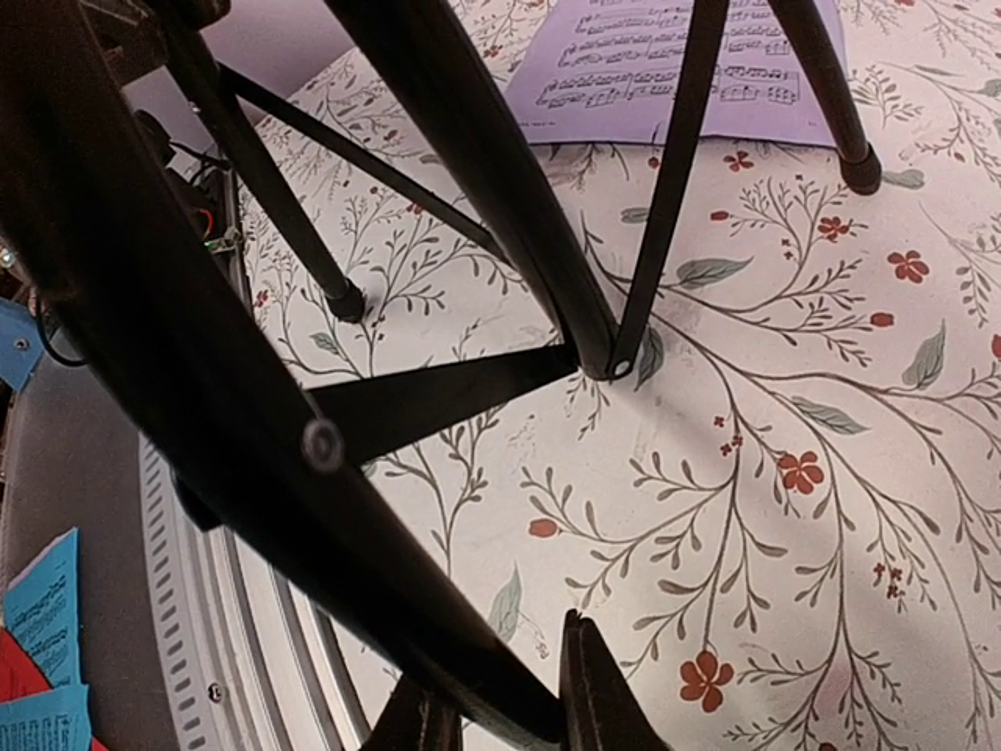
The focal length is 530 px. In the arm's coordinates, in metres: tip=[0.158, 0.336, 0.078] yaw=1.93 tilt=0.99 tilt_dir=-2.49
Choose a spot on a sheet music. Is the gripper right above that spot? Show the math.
Sheet music: pixel (596, 79)
Spot straight below the gripper: (609, 634)
Error right in the picture ~ 0.031 m (as if seen from straight overhead; perspective puts the point's pixel left of the landing spot)
Error up in the picture ~ 0.292 m
Picture right, in the arm's axes = (cos(yaw), sin(yaw)) = (cos(1.93), sin(1.93)) = (-0.352, 0.936)
Picture up, in the arm's axes = (-sin(yaw), cos(yaw)) = (-0.936, -0.352)
Move = error right * picture right + error up * picture up = 0.031 * (-0.352, 0.936) + 0.292 * (-0.936, -0.352) = (-0.284, -0.074) m
Target = tip + move = (0.158, 0.336) + (-0.284, -0.074) = (-0.126, 0.262) m
Length of the move = sqrt((-0.284)**2 + (-0.074)**2) = 0.293 m
Lined up (within 0.02 m)? 0.293 >= 0.02, so no
